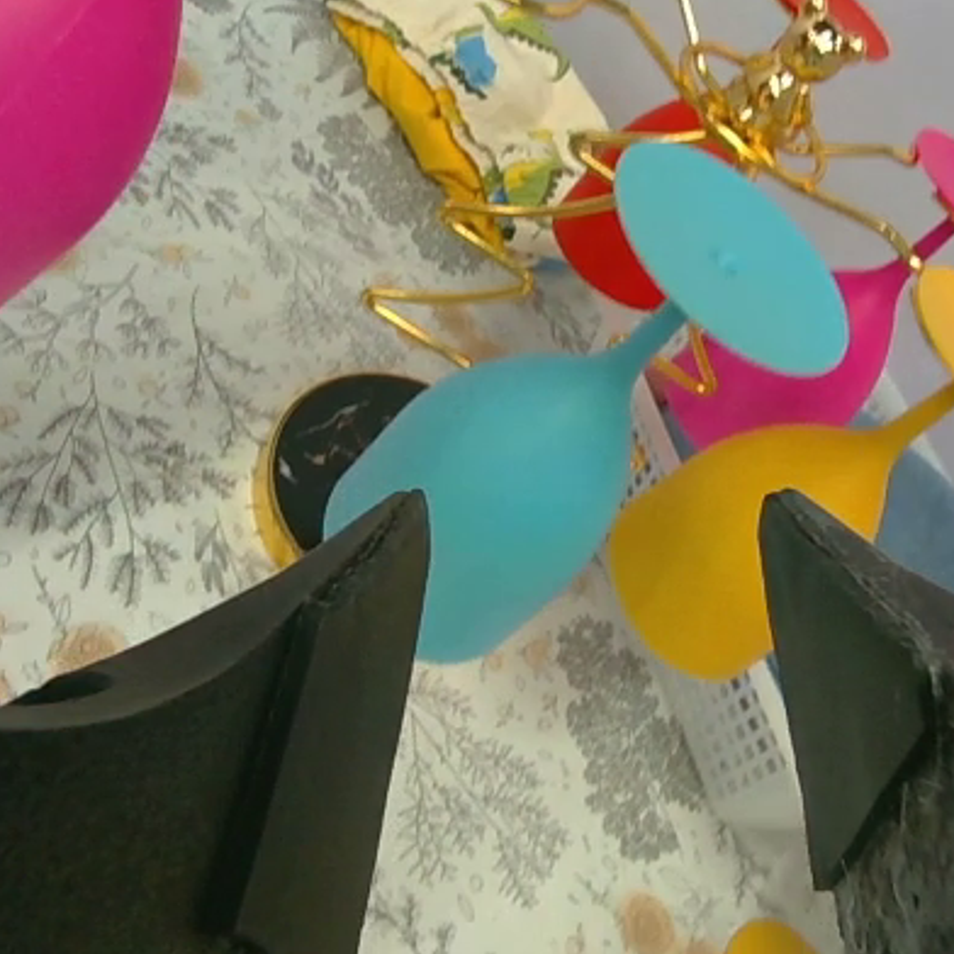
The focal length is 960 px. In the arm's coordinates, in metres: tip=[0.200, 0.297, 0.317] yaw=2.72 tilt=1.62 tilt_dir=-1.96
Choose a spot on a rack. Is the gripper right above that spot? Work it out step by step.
Rack: at (789, 64)
Going straight down, the gripper lands at: (137, 938)
Offset right in the image ≈ 0.072 m
Offset up in the image ≈ 0.209 m
Image right, in the arm's axes = (cos(yaw), sin(yaw)) = (cos(2.72), sin(2.72)) = (-0.912, 0.409)
Image up, in the arm's axes = (-sin(yaw), cos(yaw)) = (-0.409, -0.912)
Move = offset right × image right + offset up × image up = 0.072 × (-0.912, 0.409) + 0.209 × (-0.409, -0.912) = (-0.151, -0.161) m
Target = tip + move = (0.200, 0.297) + (-0.151, -0.161) = (0.049, 0.136) m
Length of the move = √((-0.151)² + (-0.161)²) = 0.221 m
Lined up (within 0.02 m)? 0.221 ≥ 0.02, so no
